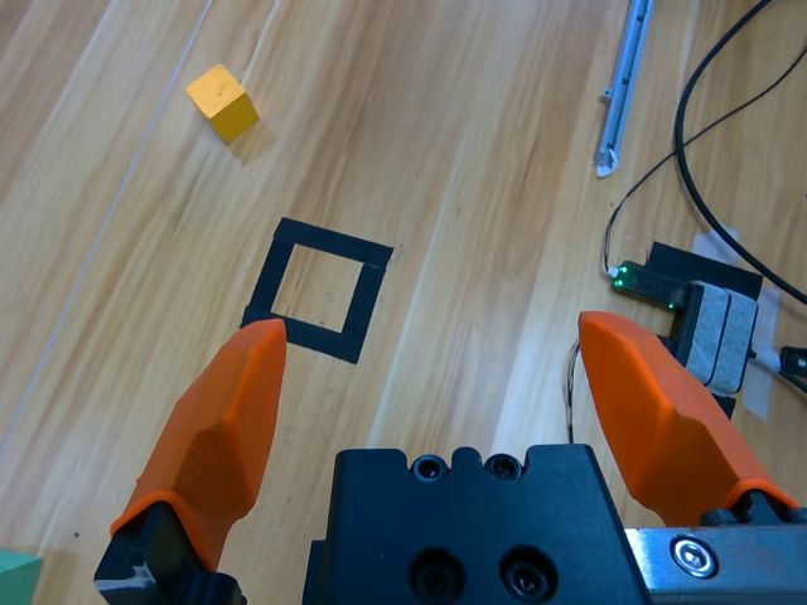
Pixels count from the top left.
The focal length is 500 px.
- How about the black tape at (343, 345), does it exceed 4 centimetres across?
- Yes
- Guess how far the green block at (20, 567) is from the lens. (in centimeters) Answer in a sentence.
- The estimated depth of the green block at (20, 567) from the camera is 35.7 centimetres.
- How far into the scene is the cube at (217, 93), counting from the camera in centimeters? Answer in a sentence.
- The camera is separated from the cube at (217, 93) by 41.8 centimetres.
